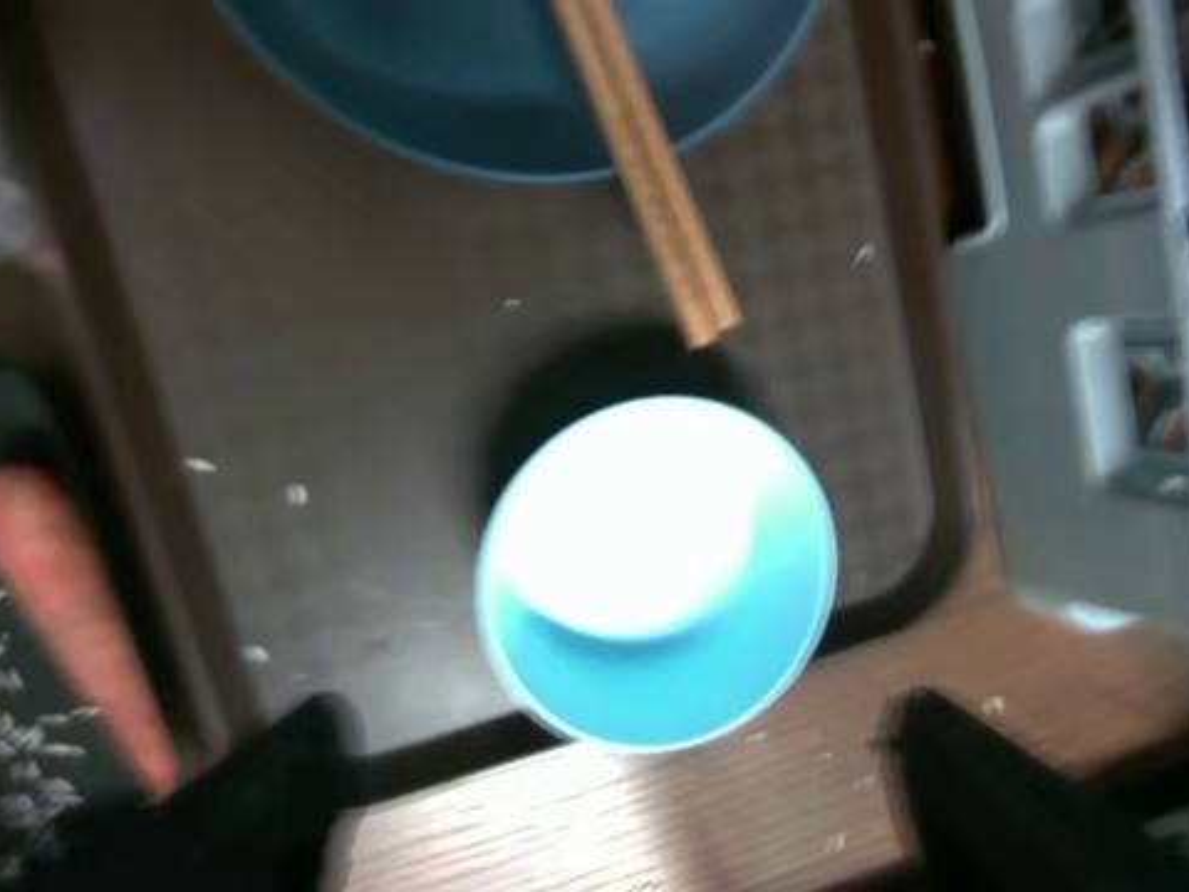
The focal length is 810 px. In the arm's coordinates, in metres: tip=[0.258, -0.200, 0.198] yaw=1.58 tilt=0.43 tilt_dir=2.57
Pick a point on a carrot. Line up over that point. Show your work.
Carrot: pixel (65, 618)
Where the gripper would land: (475, 482)
Gap right in the picture: about -0.127 m
Gap up in the picture: about -0.037 m
Picture right, in the arm's axes = (cos(yaw), sin(yaw)) = (cos(1.58), sin(1.58)) = (-0.009, 1.000)
Picture up, in the arm's axes = (-sin(yaw), cos(yaw)) = (-1.000, -0.009)
Move = gap right * picture right + gap up * picture up = -0.127 * (-0.009, 1.000) + (-0.037) * (-1.000, -0.009) = (0.038, -0.127) m
New position = tip + move = (0.258, -0.200) + (0.038, -0.127) = (0.296, -0.327) m
Distance to move = sqrt(0.038^2 + (-0.127)^2) = 0.133 m
Lined up before moving (within 0.02 m)? 0.133 >= 0.02, so no
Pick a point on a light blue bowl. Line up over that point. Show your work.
Light blue bowl: pixel (655, 571)
Where the gripper would land: (475, 482)
Gap right in the picture: about 0.068 m
Gap up in the picture: about -0.036 m
Picture right, in the arm's axes = (cos(yaw), sin(yaw)) = (cos(1.58), sin(1.58)) = (-0.009, 1.000)
Picture up, in the arm's axes = (-sin(yaw), cos(yaw)) = (-1.000, -0.009)
Move = gap right * picture right + gap up * picture up = 0.068 * (-0.009, 1.000) + (-0.036) * (-1.000, -0.009) = (0.035, 0.068) m
New position = tip + move = (0.258, -0.200) + (0.035, 0.068) = (0.293, -0.132) m
Distance to move = sqrt(0.035^2 + 0.068^2) = 0.076 m
Lined up before moving (within 0.02 m)? 0.076 >= 0.02, so no
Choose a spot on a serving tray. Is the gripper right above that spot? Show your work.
Serving tray: pixel (313, 372)
Where the gripper would land: (475, 482)
Gap right in the picture: about -0.055 m
Gap up in the picture: about 0.040 m
Picture right, in the arm's axes = (cos(yaw), sin(yaw)) = (cos(1.58), sin(1.58)) = (-0.009, 1.000)
Picture up, in the arm's axes = (-sin(yaw), cos(yaw)) = (-1.000, -0.009)
Move = gap right * picture right + gap up * picture up = -0.055 * (-0.009, 1.000) + 0.040 * (-1.000, -0.009) = (-0.040, -0.055) m
New position = tip + move = (0.258, -0.200) + (-0.040, -0.055) = (0.218, -0.255) m
Distance to move = sqrt((-0.040)^2 + (-0.055)^2) = 0.068 m
Lined up (within 0.02 m)? 0.068 >= 0.02, so no
